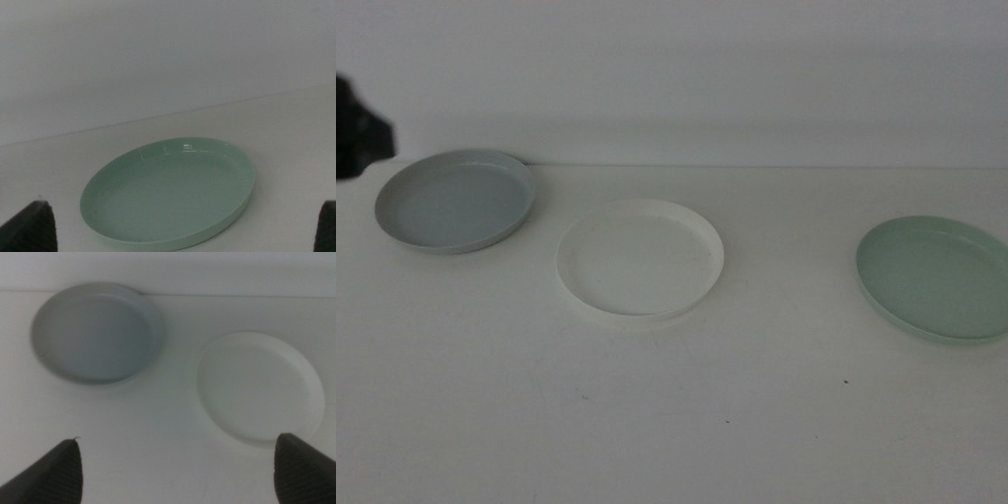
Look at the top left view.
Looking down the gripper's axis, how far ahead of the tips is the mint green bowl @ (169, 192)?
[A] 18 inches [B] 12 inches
[B]
